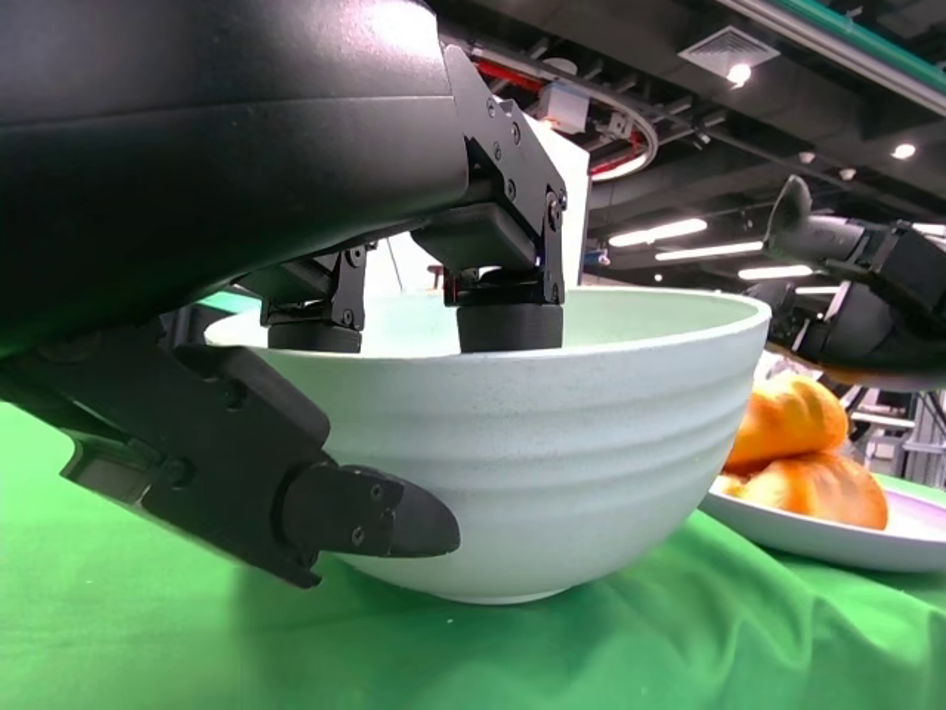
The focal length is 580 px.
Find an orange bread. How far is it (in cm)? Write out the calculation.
Location: (793, 417)
Edges: (769, 381), (789, 456)
Apparent size = sqrt((789 - 769)^2 + (456 - 381)^2) = 78 px
Actual size: about 4.6 cm
Distance = focal length * actual size / apparent size = 580 * 4.6 / 78 = 34.2 cm
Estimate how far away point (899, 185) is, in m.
5.380
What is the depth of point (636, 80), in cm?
481.3
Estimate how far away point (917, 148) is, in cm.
472.8
